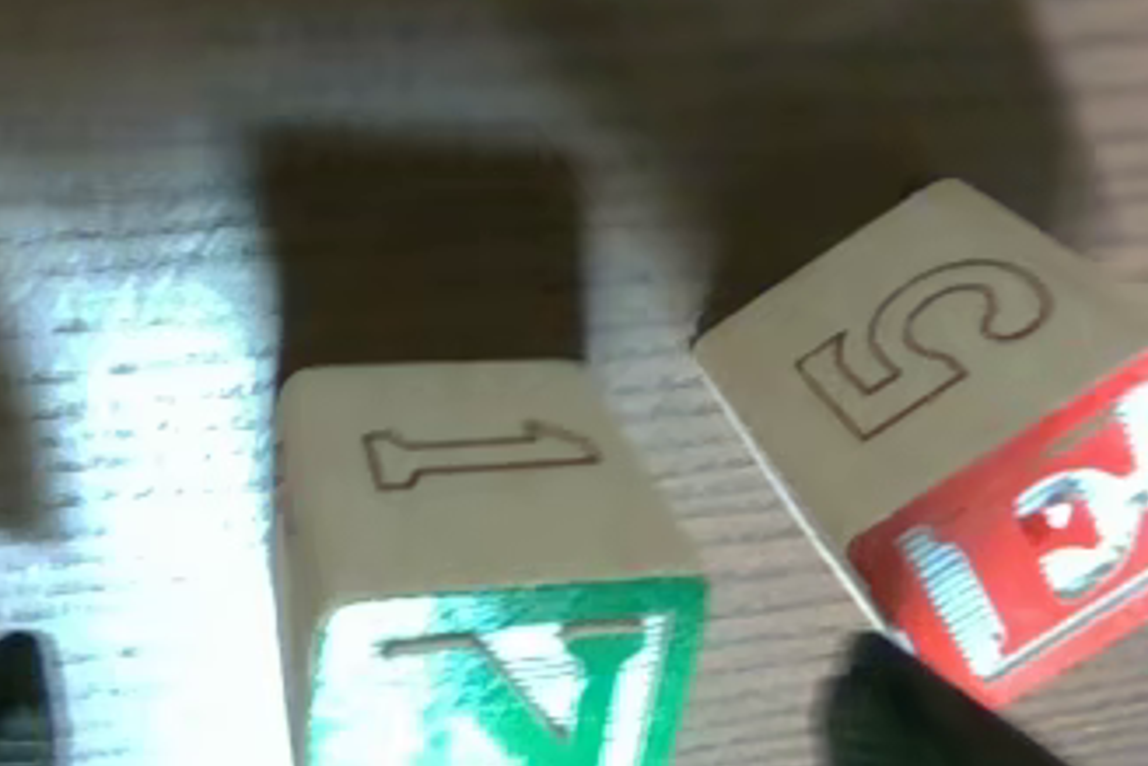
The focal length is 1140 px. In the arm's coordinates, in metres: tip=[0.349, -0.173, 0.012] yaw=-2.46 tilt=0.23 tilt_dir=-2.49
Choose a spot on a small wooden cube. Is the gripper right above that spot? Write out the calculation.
Small wooden cube: pixel (488, 575)
Going straight down, the gripper lands at: (420, 700)
Gap right in the image: about 0.002 m
Gap up in the image: about 0.020 m
Image right, in the arm's axes = (cos(yaw), sin(yaw)) = (cos(-2.46), sin(-2.46)) = (-0.777, -0.630)
Image up, in the arm's axes = (-sin(yaw), cos(yaw)) = (0.630, -0.777)
Move = gap right * image right + gap up * image up = 0.002 * (-0.777, -0.630) + 0.020 * (0.630, -0.777) = (0.011, -0.017) m
Target = tip + move = (0.349, -0.173) + (0.011, -0.017) = (0.360, -0.190) m
Length of the move = sqrt(0.011^2 + (-0.017)^2) = 0.02025 m
Lined up (within 0.02 m)? 0.02025 >= 0.02, so no
